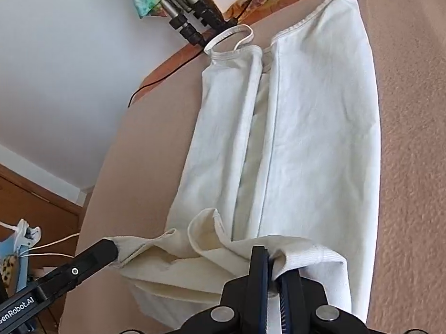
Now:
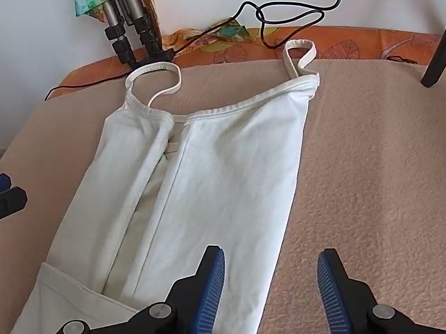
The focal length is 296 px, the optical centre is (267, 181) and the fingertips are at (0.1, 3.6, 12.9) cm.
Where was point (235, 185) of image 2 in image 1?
[327, 61]
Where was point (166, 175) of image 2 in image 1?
[271, 81]
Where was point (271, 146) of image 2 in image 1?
[342, 28]
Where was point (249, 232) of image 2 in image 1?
[349, 82]
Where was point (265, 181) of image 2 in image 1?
[347, 49]
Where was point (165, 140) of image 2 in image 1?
[260, 61]
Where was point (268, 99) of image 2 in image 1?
[327, 5]
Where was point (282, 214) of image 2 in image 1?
[368, 65]
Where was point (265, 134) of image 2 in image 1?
[334, 24]
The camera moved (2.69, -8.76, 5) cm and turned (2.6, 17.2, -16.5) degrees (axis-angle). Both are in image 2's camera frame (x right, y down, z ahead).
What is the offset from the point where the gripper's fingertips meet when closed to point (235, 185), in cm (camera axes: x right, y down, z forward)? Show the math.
Match in image 1: (327, 61)
Lens distortion: too large to triangulate
Depth: about 20.2 cm
Right of the camera = (x - centre x) * depth / focal length = (235 - 267) * 20.2 / 296 = -2.2 cm
Down from the camera = (y - centre y) * depth / focal length = (185 - 181) * 20.2 / 296 = 0.3 cm
Offset = (right, down, depth) - fingertips = (-2.2, 0.3, 20.2) - (0.1, 3.6, 12.9) = (-2.3, -3.3, 7.3) cm
Would closing now pinch that exact spot? no
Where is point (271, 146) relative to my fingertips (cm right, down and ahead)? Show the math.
Match in image 1: (342, 28)
Lens distortion: too large to triangulate
Depth: about 20.8 cm
Right of the camera = (x - centre x) * depth / focal length = (271 - 267) * 20.8 / 296 = 0.3 cm
Down from the camera = (y - centre y) * depth / focal length = (146 - 181) * 20.8 / 296 = -2.5 cm
Offset = (right, down, depth) - fingertips = (0.3, -2.5, 20.8) - (0.1, 3.6, 12.9) = (0.2, -6.1, 7.9) cm
Would closing now pinch that exact spot? no
